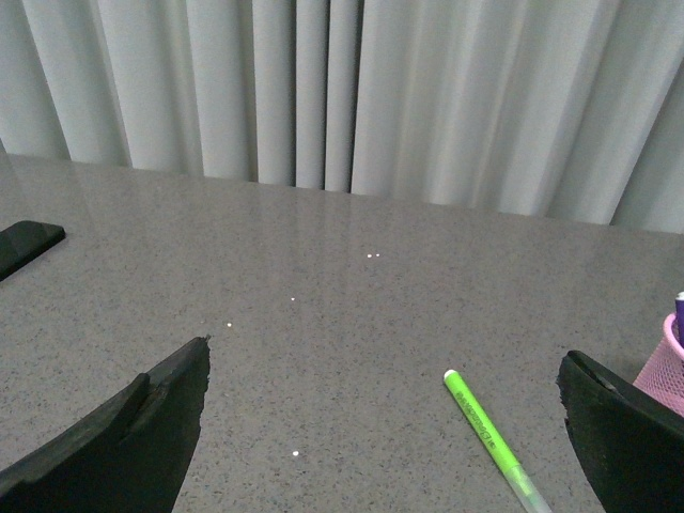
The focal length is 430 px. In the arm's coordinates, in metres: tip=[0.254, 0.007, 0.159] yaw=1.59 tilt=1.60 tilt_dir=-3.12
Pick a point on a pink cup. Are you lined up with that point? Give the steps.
Pink cup: pixel (665, 376)
Going straight down, the gripper lands: below the image
Error right in the image ≈ 0.248 m
Error up in the image ≈ 0.169 m
Image right, in the arm's axes = (cos(yaw), sin(yaw)) = (cos(1.59), sin(1.59)) = (-0.019, 1.000)
Image up, in the arm's axes = (-sin(yaw), cos(yaw)) = (-1.000, -0.019)
Move = error right · image right + error up · image up = 0.248 · (-0.019, 1.000) + 0.169 · (-1.000, -0.019) = (-0.174, 0.245) m
Goal = tip + move = (0.254, 0.007) + (-0.174, 0.245) = (0.080, 0.252) m
Length of the move = √((-0.174)² + 0.245²) = 0.301 m
Lined up (within 0.02 m)? 0.301 ≥ 0.02, so no
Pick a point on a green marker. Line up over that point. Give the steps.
Green marker: pixel (493, 439)
Going straight down, the gripper lands: below the image
Error right in the image ≈ 0.112 m
Error up in the image ≈ 0.141 m
Image right, in the arm's axes = (cos(yaw), sin(yaw)) = (cos(1.59), sin(1.59)) = (-0.019, 1.000)
Image up, in the arm's axes = (-sin(yaw), cos(yaw)) = (-1.000, -0.019)
Move = error right · image right + error up · image up = 0.112 · (-0.019, 1.000) + 0.141 · (-1.000, -0.019) = (-0.143, 0.109) m
Goal = tip + move = (0.254, 0.007) + (-0.143, 0.109) = (0.111, 0.116) m
Length of the move = √((-0.143)² + 0.109²) = 0.180 m
Lined up to begin with (within 0.02 m)? 0.180 ≥ 0.02, so no
